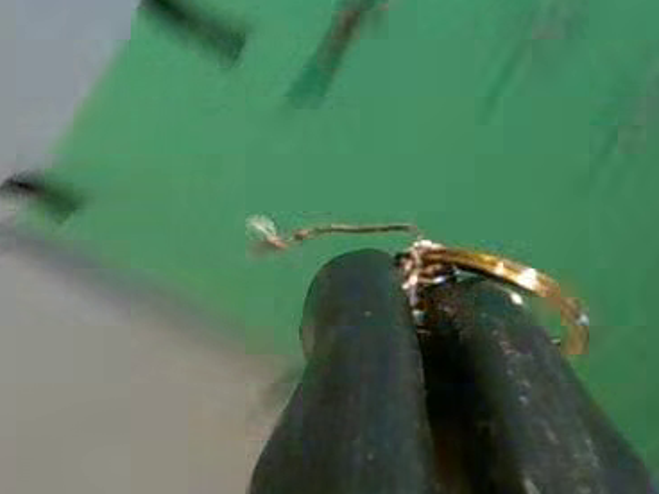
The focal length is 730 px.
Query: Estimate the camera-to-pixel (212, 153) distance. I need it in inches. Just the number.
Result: 17.5
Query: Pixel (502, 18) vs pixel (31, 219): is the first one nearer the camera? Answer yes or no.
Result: yes
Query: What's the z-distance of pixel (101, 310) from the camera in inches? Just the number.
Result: 20.3
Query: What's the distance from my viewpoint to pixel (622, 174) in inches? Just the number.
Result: 17.8
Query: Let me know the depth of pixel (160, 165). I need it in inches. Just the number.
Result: 17.7
